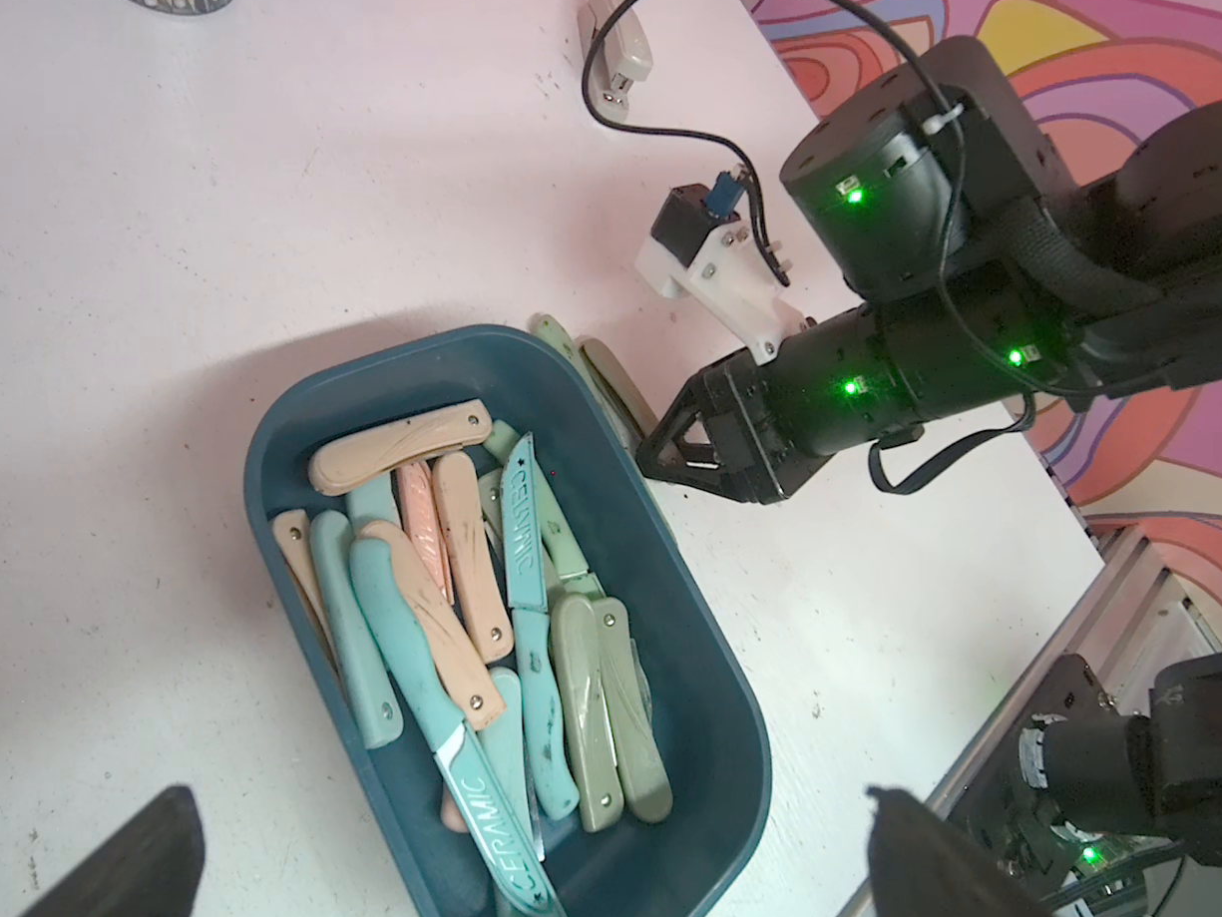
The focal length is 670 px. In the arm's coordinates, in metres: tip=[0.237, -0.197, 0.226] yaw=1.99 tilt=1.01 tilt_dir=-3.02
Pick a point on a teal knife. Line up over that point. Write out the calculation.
Teal knife: at (519, 474)
Where the gripper would land: (301, 820)
Gap right in the picture ~ 0.082 m
Gap up in the picture ~ 0.145 m
Picture right, in the arm's axes = (cos(yaw), sin(yaw)) = (cos(1.99), sin(1.99)) = (-0.407, 0.913)
Picture up, in the arm's axes = (-sin(yaw), cos(yaw)) = (-0.913, -0.407)
Move = gap right * picture right + gap up * picture up = 0.082 * (-0.407, 0.913) + 0.145 * (-0.913, -0.407) = (-0.166, 0.016) m
Target = tip + move = (0.237, -0.197) + (-0.166, 0.016) = (0.071, -0.181) m
Length of the move = sqrt((-0.166)**2 + 0.016**2) = 0.167 m
Lined up before moving (within 0.02 m)? 0.167 >= 0.02, so no
